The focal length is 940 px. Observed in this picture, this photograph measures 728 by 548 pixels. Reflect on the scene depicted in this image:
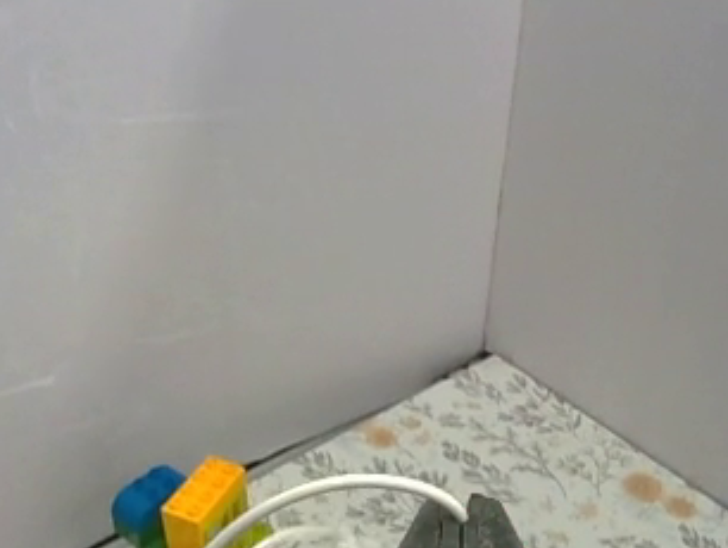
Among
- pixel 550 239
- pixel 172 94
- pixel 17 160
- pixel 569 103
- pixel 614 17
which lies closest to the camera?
pixel 17 160

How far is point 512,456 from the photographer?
2.914 feet

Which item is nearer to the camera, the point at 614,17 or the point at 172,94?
the point at 172,94

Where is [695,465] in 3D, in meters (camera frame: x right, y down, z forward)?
(0.315, 0.180, 0.848)

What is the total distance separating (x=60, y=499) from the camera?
0.802 m

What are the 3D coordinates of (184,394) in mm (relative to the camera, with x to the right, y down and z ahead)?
(-157, 107, 842)

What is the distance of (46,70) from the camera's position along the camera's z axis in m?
0.648

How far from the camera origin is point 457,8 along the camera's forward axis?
80.8cm

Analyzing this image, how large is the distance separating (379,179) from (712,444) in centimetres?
38.8

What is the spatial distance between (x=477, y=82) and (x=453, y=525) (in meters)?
0.766

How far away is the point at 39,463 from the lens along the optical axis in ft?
2.536

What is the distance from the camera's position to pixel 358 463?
0.876 m

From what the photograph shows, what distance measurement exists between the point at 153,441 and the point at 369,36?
393 millimetres

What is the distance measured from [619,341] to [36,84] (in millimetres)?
540

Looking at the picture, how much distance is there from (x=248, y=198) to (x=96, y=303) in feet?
0.474

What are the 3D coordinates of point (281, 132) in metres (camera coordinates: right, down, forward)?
(-0.063, -0.109, 0.772)

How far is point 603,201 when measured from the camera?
0.841m

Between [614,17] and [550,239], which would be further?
[550,239]

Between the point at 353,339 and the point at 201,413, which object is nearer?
the point at 201,413

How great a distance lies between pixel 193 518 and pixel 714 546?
0.456m

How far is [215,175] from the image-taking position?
756 millimetres

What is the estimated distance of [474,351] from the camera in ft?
3.423

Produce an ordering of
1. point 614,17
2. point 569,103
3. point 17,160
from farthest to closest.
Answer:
point 569,103
point 614,17
point 17,160
